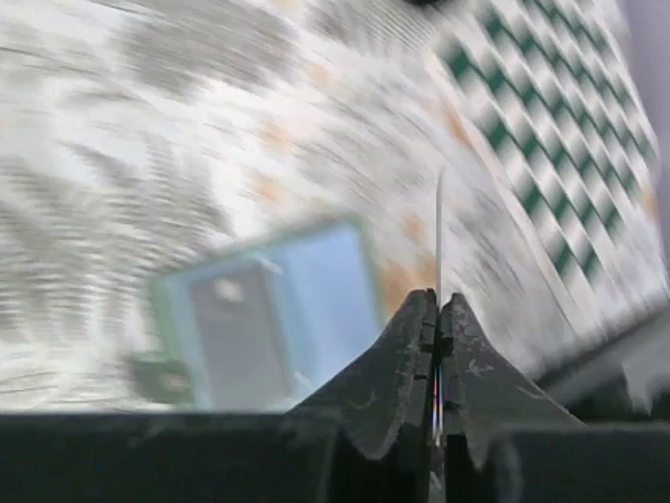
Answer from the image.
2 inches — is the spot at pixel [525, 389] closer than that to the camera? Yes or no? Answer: No
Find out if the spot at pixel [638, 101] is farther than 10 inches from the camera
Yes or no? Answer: Yes
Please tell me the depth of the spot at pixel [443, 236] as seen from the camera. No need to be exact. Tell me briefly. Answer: Depth: 21 inches.
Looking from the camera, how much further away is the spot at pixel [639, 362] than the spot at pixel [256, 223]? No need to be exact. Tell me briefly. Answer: Estimated 12 inches.
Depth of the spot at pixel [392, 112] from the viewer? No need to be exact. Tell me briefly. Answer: Roughly 20 inches.
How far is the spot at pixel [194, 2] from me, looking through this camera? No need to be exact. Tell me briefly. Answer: Estimated at 16 inches.
